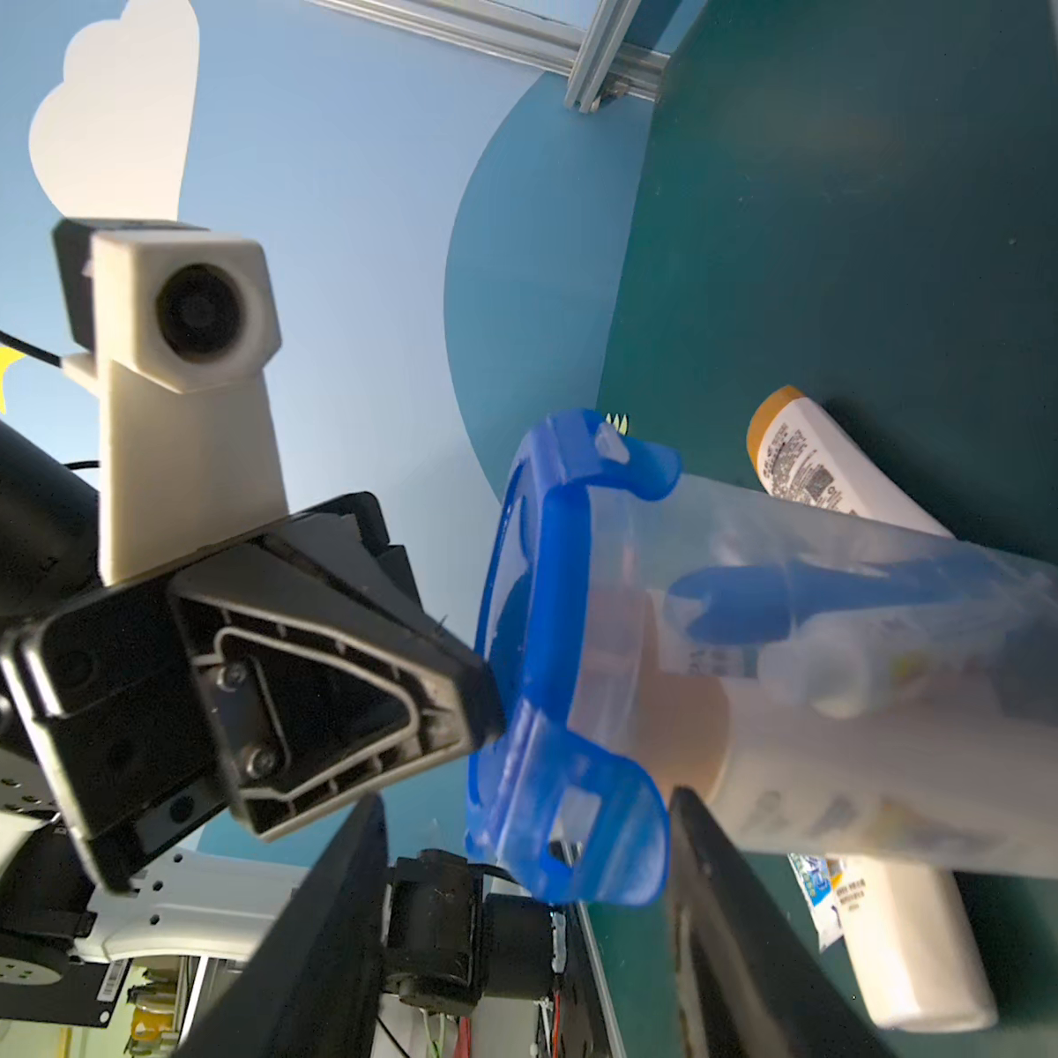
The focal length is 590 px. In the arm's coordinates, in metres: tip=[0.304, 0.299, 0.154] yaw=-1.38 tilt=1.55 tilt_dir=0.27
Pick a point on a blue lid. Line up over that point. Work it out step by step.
Blue lid: at (542, 765)
Spot straight below the gripper: (612, 850)
Gap right in the image ≈ 0.006 m (measured in the arm's xy plane; from this camera angle, the point appears left of the landing spot)
Gap up in the image ≈ 0.008 m
Image right, in the arm's axes = (cos(yaw), sin(yaw)) = (cos(-1.38), sin(-1.38)) = (0.190, -0.982)
Image up, in the arm's axes = (-sin(yaw), cos(yaw)) = (0.982, 0.190)
Move = gap right * image right + gap up * image up = 0.006 * (0.190, -0.982) + 0.008 * (0.982, 0.190) = (0.009, -0.004) m
Target = tip + move = (0.304, 0.299) + (0.009, -0.004) = (0.313, 0.295) m
Distance to move = sqrt(0.009^2 + (-0.004)^2) = 0.010 m
Lined up to begin with (within 0.02 m)? 0.010 < 0.02, so yes
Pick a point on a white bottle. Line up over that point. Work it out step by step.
White bottle: at (919, 972)
Spot straight below the gripper: (612, 850)
Gap right in the image ≈ -0.054 m (measured in the arm's xy plane; from this camera angle, the point appears right of the landing spot)
Gap up in the image ≈ 0.017 m (measured in the arm's xy plane; from this camera angle, the point appears below the landing spot)
Image right, in the arm's axes = (cos(yaw), sin(yaw)) = (cos(-1.38), sin(-1.38)) = (0.190, -0.982)
Image up, in the arm's axes = (-sin(yaw), cos(yaw)) = (0.982, 0.190)
Move = gap right * image right + gap up * image up = -0.054 * (0.190, -0.982) + 0.017 * (0.982, 0.190) = (0.006, 0.056) m
Target = tip + move = (0.304, 0.299) + (0.006, 0.056) = (0.310, 0.355) m
Distance to move = sqrt(0.006^2 + 0.056^2) = 0.056 m
Lined up to begin with (within 0.02 m)? 0.056 >= 0.02, so no
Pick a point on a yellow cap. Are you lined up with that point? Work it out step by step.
Yellow cap: at (784, 394)
Spot straight below the gripper: (612, 850)
Gap right in the image ≈ 0.022 m
Gap up in the image ≈ 0.193 m
Image right, in the arm's axes = (cos(yaw), sin(yaw)) = (cos(-1.38), sin(-1.38)) = (0.190, -0.982)
Image up, in the arm's axes = (-sin(yaw), cos(yaw)) = (0.982, 0.190)
Move = gap right * image right + gap up * image up = 0.022 * (0.190, -0.982) + 0.193 * (0.982, 0.190) = (0.194, 0.015) m
Target = tip + move = (0.304, 0.299) + (0.194, 0.015) = (0.498, 0.314) m
Distance to move = sqrt(0.194^2 + 0.015^2) = 0.195 m
Lined up (within 0.02 m)? 0.195 >= 0.02, so no
